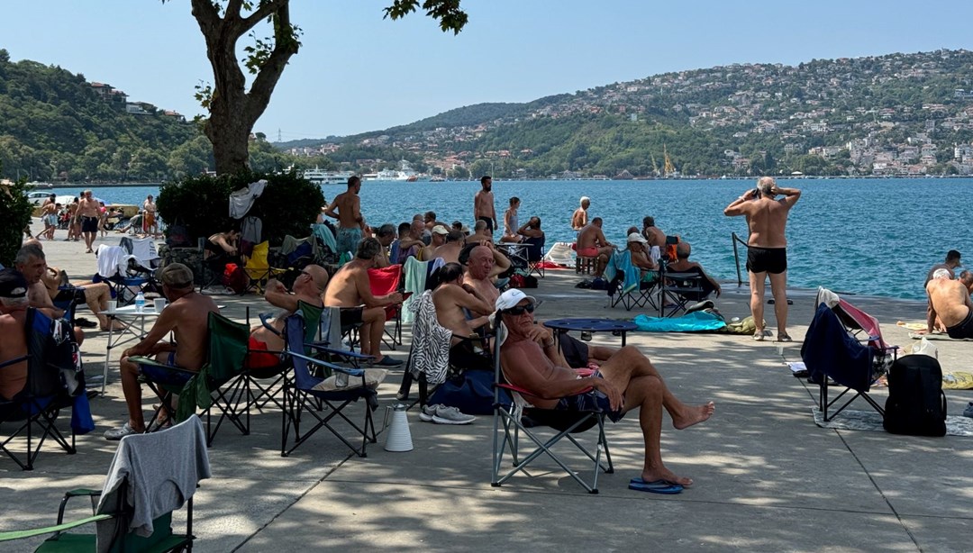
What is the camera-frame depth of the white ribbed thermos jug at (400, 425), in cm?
707.4
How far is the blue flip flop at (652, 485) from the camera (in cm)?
618.4
